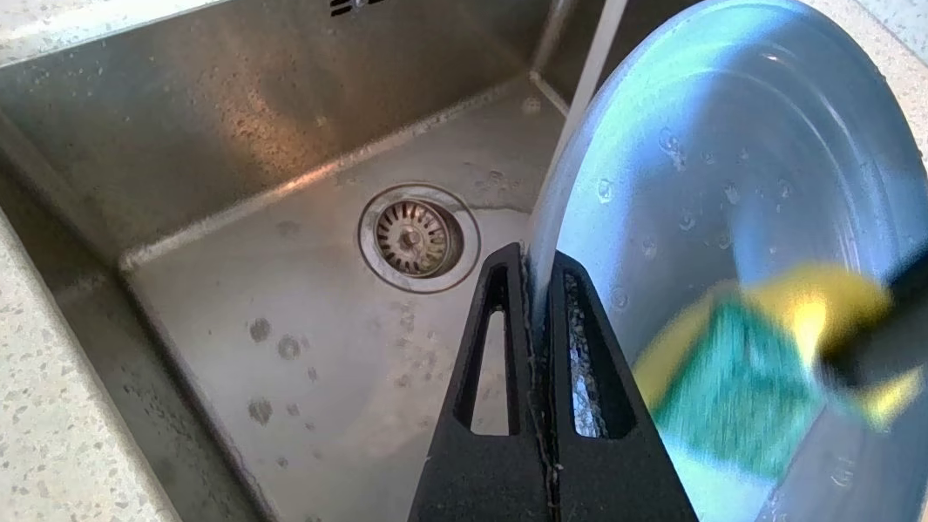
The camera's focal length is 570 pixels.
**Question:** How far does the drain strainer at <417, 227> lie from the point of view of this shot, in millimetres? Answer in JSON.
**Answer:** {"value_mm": 543}

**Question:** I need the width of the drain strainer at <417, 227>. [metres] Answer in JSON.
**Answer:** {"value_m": 0.114}

